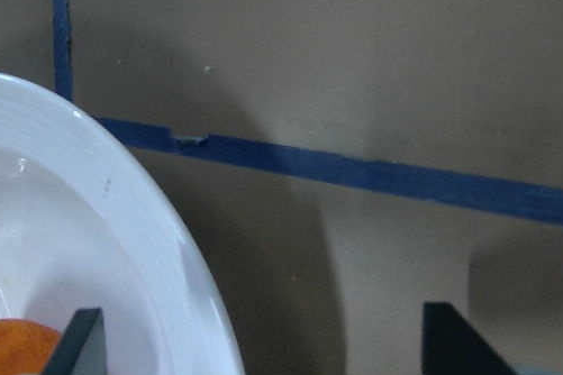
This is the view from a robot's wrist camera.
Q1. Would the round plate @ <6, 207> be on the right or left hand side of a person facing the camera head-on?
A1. Right

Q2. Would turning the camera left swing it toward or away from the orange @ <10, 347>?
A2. Toward

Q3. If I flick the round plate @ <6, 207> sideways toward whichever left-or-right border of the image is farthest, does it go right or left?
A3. Right

